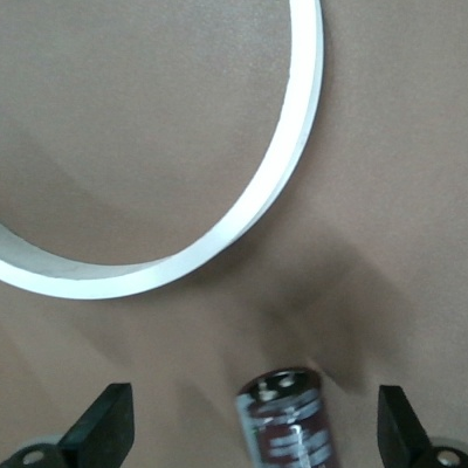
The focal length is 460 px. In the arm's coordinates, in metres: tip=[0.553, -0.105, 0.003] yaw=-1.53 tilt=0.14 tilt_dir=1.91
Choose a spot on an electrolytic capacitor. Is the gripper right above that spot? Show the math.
Electrolytic capacitor: pixel (295, 446)
Where the gripper would land: (254, 412)
Offset right in the picture ~ 0.017 m
Offset up in the picture ~ -0.002 m
Picture right, in the arm's axes = (cos(yaw), sin(yaw)) = (cos(-1.53), sin(-1.53)) = (0.041, -0.999)
Picture up, in the arm's axes = (-sin(yaw), cos(yaw)) = (0.999, 0.041)
Move = offset right * picture right + offset up * picture up = 0.017 * (0.041, -0.999) + (-0.002) * (0.999, 0.041) = (-0.001, -0.017) m
Target = tip + move = (0.553, -0.105) + (-0.001, -0.017) = (0.552, -0.122) m
Length of the move = sqrt((-0.001)**2 + (-0.017)**2) = 0.017 m
Lined up (within 0.02 m)? 0.017 < 0.02, so yes
